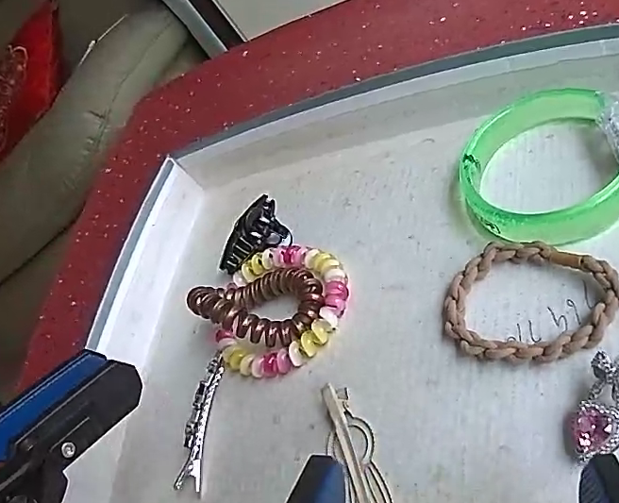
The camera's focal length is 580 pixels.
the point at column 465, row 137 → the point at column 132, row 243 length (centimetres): 18
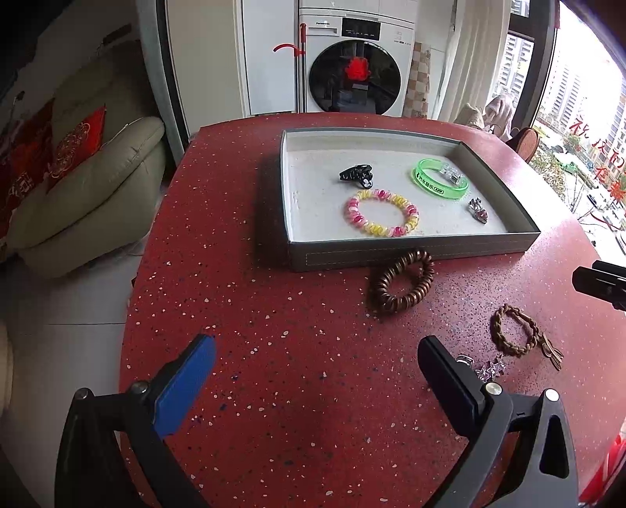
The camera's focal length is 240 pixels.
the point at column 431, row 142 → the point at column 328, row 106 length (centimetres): 102
